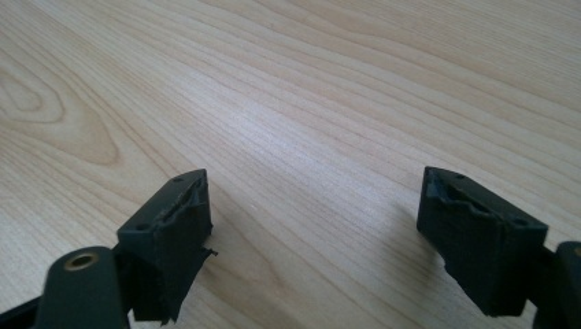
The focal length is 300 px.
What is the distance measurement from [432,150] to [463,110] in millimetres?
29

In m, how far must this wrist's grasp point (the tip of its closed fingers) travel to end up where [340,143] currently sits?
0.02

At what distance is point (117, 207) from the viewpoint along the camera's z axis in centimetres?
10.9

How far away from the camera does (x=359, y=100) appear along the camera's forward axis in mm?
136

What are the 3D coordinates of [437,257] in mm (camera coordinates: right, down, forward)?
(52, 32, 103)

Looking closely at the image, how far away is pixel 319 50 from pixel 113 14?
11.9cm

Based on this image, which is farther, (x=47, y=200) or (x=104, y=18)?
(x=104, y=18)

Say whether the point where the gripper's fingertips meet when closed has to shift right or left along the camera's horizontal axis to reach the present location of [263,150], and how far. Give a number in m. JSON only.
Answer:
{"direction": "left", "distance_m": 0.020}

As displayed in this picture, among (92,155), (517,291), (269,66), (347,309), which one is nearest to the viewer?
(517,291)

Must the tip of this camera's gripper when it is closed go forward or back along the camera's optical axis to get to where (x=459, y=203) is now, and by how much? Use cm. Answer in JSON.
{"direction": "back", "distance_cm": 4.0}

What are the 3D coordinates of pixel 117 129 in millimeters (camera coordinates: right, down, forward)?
(-74, -15, 127)

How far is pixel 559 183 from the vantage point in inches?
4.61

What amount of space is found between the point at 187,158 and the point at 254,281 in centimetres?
5.5

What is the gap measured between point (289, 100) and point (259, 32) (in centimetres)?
5.0

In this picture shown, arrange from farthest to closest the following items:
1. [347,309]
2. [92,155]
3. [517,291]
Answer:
[92,155]
[347,309]
[517,291]

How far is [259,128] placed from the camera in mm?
128

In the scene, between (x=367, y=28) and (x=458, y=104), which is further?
(x=367, y=28)

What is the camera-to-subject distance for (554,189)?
0.12 metres

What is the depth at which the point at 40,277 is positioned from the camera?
0.324 ft

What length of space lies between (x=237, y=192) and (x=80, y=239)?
0.06m

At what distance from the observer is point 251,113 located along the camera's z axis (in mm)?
132

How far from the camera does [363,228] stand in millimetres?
108

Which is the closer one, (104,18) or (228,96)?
(228,96)

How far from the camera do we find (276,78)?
14.3 cm

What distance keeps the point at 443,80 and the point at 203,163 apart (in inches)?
4.66

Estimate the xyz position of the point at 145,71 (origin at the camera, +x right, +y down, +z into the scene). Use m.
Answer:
(-0.070, -0.045, 0.144)

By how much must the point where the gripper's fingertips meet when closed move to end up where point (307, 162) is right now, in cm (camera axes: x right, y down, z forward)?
(-0.2, -0.7, 0.7)
